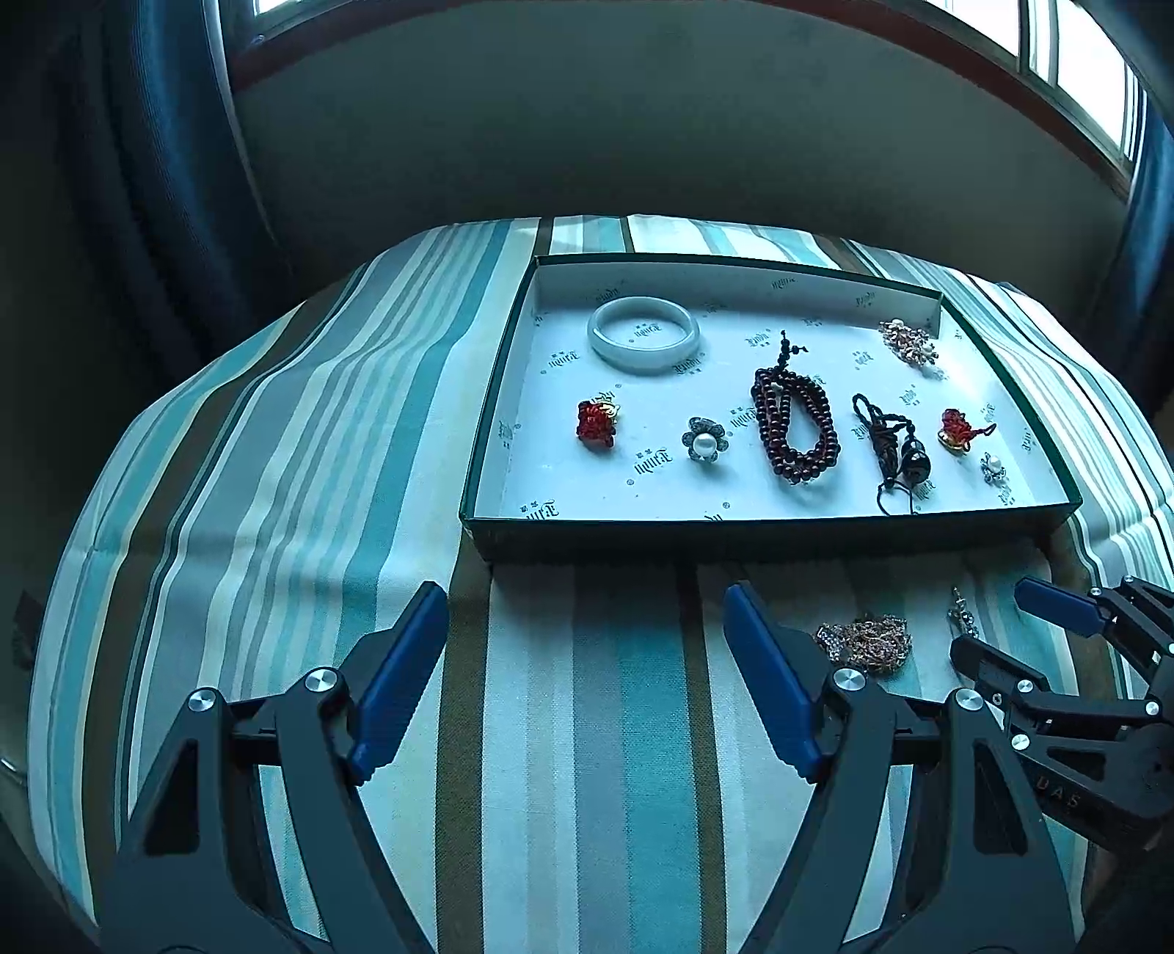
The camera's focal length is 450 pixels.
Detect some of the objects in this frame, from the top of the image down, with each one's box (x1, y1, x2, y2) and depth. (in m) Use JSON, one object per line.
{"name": "shallow jewelry box", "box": [460, 254, 1081, 563], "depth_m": 0.216}
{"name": "white jade bangle", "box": [588, 296, 700, 374], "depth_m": 0.252}
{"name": "small silver jewelry", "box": [879, 318, 938, 367], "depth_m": 0.253}
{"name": "red bead jewelry", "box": [751, 332, 841, 484], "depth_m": 0.211}
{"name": "black cord pendant", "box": [853, 393, 931, 515], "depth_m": 0.192}
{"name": "red bead jewelry", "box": [576, 401, 618, 448], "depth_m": 0.213}
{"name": "red bead jewelry", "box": [938, 409, 996, 453], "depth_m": 0.201}
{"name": "small silver jewelry", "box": [682, 417, 729, 463], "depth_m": 0.201}
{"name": "small silver jewelry", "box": [814, 614, 911, 676], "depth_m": 0.144}

